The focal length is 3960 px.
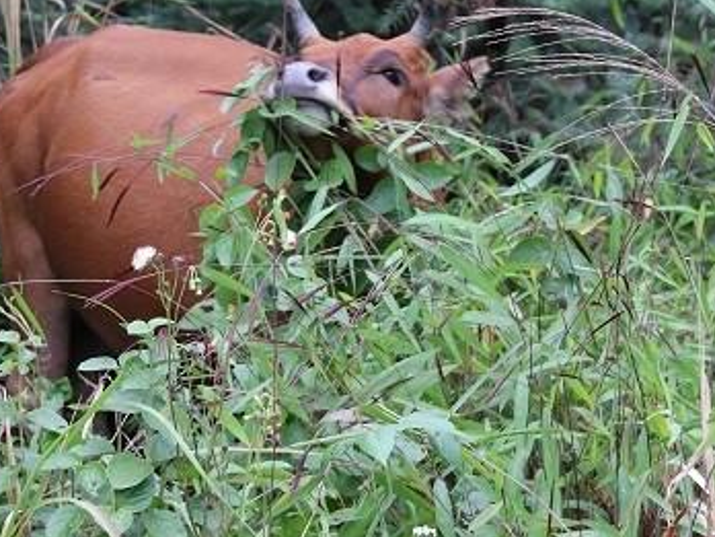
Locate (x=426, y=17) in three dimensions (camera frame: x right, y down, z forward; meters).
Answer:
(0.19, -0.68, 10.77)

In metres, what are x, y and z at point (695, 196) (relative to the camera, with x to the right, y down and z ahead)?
(0.91, -0.19, 10.66)

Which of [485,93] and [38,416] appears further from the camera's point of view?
[485,93]

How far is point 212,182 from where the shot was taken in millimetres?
10114

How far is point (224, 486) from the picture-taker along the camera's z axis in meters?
6.33

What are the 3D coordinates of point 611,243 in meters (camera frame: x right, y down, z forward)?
(0.51, -0.05, 7.97)

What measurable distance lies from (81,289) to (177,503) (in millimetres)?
4776

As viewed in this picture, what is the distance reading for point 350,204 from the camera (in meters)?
8.66

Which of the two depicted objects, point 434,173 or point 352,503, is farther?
point 434,173

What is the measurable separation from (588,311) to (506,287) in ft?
2.63

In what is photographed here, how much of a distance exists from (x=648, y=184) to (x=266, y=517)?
1.31 metres

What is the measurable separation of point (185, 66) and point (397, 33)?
2199 mm

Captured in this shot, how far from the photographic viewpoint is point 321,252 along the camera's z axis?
860cm

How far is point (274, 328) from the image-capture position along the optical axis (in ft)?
24.1

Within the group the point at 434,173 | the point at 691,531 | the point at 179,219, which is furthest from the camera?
the point at 179,219

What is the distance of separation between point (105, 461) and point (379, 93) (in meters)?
3.96

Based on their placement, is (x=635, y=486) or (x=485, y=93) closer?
(x=635, y=486)

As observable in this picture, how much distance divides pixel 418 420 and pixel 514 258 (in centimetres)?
143

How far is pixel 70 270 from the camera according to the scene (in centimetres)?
1096

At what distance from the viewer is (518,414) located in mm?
6652

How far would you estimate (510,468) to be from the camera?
6.46 m

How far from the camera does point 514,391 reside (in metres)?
6.87

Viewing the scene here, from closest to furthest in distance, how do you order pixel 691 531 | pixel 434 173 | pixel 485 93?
pixel 691 531 → pixel 434 173 → pixel 485 93
